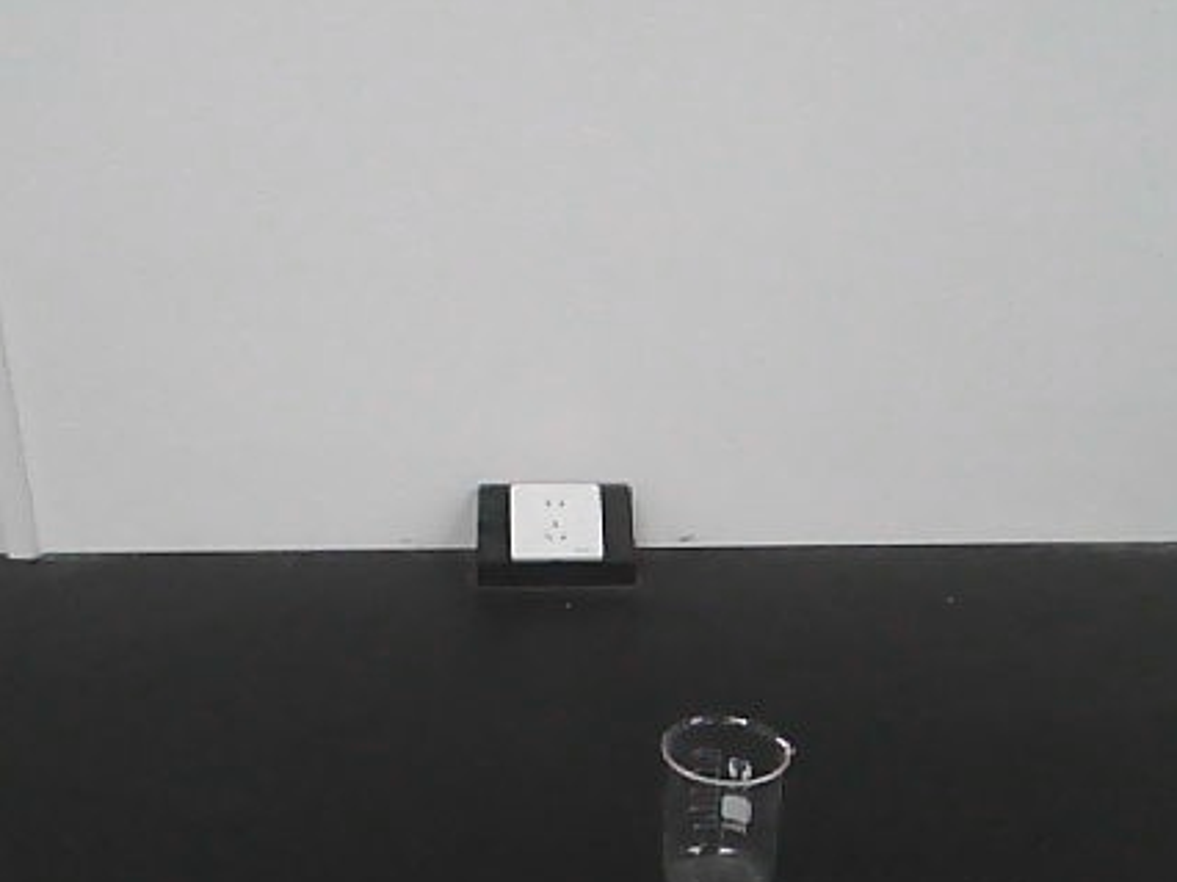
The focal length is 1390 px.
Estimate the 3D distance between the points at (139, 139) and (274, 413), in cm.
25.8
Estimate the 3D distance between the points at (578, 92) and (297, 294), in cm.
29.9
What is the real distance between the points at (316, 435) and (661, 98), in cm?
42.7
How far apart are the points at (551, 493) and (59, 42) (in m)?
0.566
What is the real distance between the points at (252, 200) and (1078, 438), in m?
0.792
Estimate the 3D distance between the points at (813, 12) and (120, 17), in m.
0.575
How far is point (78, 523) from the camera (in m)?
1.310
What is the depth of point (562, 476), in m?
1.299
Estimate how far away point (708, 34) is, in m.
1.150
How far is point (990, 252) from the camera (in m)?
1.231
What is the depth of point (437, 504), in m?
1.308
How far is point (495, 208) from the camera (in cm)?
119.8
